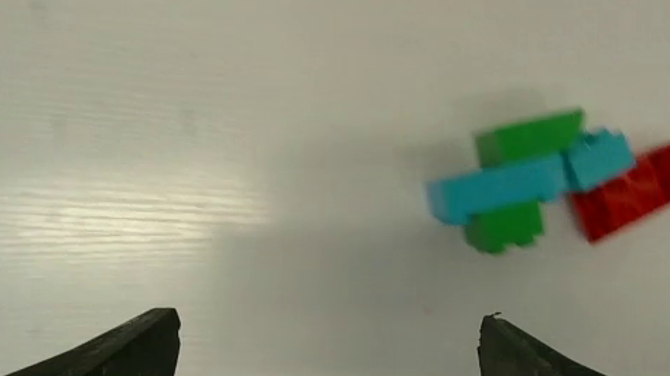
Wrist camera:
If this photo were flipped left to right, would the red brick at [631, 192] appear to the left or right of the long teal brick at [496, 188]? left
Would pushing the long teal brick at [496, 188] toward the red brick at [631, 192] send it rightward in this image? yes
